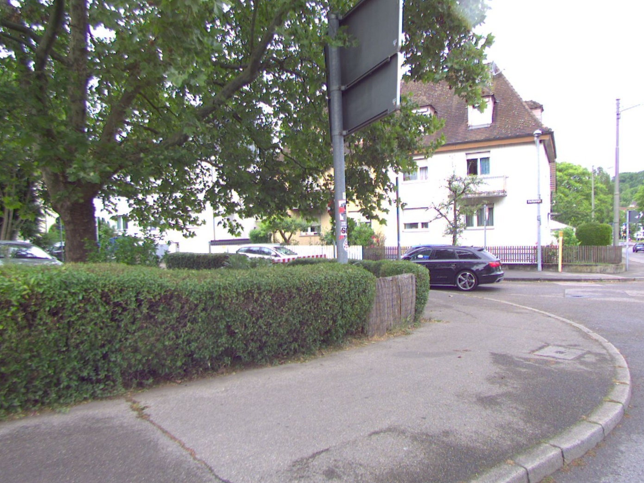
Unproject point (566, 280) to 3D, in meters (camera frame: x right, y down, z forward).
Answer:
(9.54, 1.49, 18.32)

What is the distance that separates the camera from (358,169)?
9.97 m

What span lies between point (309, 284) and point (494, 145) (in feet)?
77.4

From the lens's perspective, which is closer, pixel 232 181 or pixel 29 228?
pixel 232 181

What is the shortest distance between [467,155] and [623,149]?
1041 cm

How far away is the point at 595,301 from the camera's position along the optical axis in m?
12.2

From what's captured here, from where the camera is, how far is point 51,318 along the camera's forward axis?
3407mm

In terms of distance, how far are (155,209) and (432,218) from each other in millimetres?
14471

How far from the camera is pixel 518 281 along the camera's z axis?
18.0m

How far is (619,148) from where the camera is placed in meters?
29.1

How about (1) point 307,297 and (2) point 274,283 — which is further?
(1) point 307,297

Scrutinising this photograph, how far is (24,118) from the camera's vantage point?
6.05 meters

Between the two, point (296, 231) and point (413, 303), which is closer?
point (413, 303)

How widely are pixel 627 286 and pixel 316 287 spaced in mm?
14957

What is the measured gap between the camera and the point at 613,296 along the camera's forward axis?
1332 cm

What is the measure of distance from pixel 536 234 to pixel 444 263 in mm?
12126

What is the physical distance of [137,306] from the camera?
3965mm

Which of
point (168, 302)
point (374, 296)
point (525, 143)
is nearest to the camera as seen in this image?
point (168, 302)

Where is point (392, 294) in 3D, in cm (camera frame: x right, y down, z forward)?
(109, 79, 720)

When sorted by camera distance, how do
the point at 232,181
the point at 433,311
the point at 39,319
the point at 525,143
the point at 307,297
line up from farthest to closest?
the point at 525,143 → the point at 433,311 → the point at 232,181 → the point at 307,297 → the point at 39,319

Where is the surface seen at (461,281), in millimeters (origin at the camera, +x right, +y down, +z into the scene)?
(4668, 1287, 15547)

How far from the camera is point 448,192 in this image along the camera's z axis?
27.2 meters

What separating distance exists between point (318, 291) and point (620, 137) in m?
30.5
